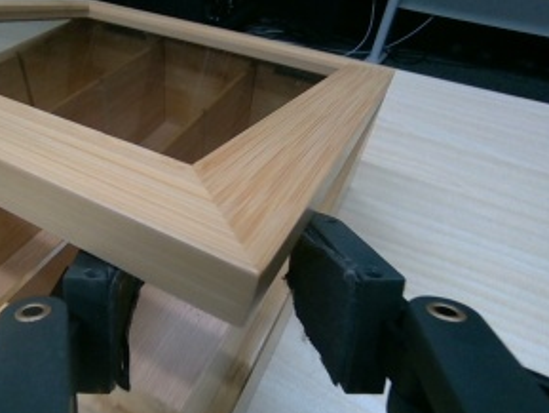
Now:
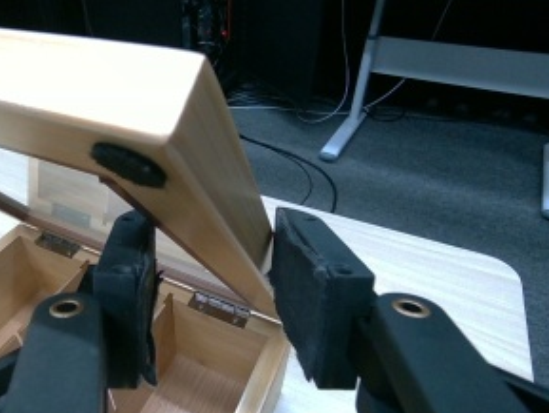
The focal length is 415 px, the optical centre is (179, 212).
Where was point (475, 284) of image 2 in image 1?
[533, 123]
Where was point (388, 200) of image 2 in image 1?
hidden
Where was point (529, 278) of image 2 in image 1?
hidden
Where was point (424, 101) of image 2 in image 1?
[447, 47]
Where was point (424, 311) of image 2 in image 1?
on the gripper
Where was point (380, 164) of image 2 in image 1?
hidden
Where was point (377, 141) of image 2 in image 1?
hidden
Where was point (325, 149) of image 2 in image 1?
hidden
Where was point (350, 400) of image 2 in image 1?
[412, 194]
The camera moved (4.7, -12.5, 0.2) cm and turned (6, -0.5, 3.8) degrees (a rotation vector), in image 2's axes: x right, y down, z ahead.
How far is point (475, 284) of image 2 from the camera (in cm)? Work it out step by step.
Match in image 1: (533, 123)
Lens distortion: small
Corrected for the turn = (533, 123) rotated by (-6, 0.5, -3.8) degrees = (527, 144)
Disparity in y = 144 - 284 = -140 px
Pixels from centre = 144 - 212 = -68 px
Depth = (focal length * move down - pixels from centre * move ahead) / disparity = (415 * (-12.5) - (-68) * 0.2) / (-140) = (-5187.5 - (-13.6)) / (-140) = -5173.9 / (-140) = 37.0 cm
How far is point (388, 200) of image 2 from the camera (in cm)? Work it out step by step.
Match in image 1: hidden, so can't triangulate
Depth: about 152.0 cm
